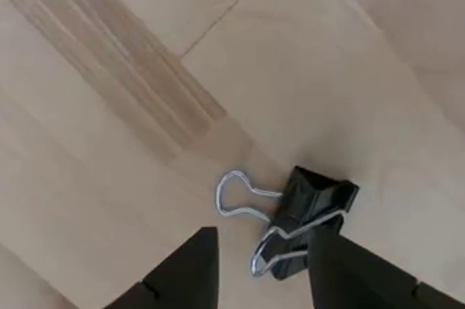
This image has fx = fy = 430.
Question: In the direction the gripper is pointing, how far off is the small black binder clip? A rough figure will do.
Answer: 2 centimetres

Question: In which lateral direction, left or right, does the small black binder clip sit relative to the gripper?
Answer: right

